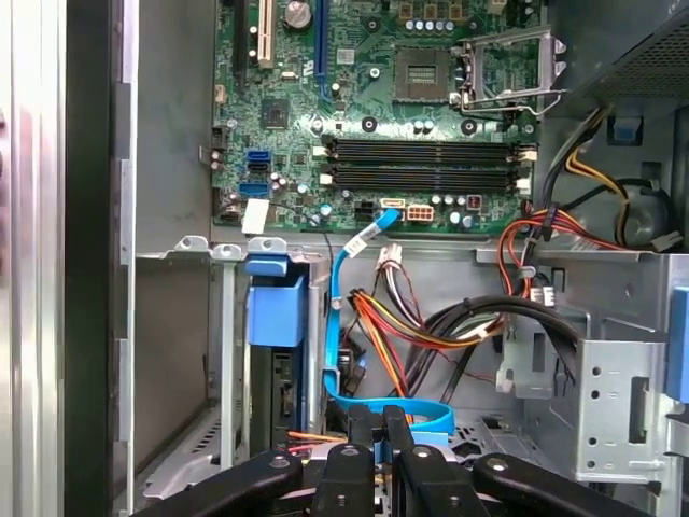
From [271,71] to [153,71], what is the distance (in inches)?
4.05

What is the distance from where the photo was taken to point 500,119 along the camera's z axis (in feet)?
1.030

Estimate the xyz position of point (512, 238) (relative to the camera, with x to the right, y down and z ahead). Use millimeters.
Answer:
(120, -18, 303)

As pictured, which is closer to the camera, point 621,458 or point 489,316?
point 621,458

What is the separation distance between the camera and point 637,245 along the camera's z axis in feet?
1.053

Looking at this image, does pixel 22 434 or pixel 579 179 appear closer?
pixel 579 179

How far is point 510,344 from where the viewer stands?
0.278 m

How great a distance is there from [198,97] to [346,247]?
0.503ft

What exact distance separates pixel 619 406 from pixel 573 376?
3.7cm

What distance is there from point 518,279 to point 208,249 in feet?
0.719

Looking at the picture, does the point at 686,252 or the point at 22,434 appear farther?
the point at 22,434

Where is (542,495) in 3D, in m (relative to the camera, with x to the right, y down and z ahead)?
(0.045, 0.052, 0.095)

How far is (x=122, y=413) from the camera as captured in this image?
0.181 m

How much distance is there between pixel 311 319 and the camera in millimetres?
196

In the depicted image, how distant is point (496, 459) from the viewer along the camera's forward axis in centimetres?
10.7

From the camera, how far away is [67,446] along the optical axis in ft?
0.577

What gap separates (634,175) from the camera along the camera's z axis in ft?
1.051

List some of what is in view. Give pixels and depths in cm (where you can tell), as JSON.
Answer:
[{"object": "disk", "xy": [276, 360], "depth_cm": 19.2}, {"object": "light-blue cable", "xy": [333, 327]}]
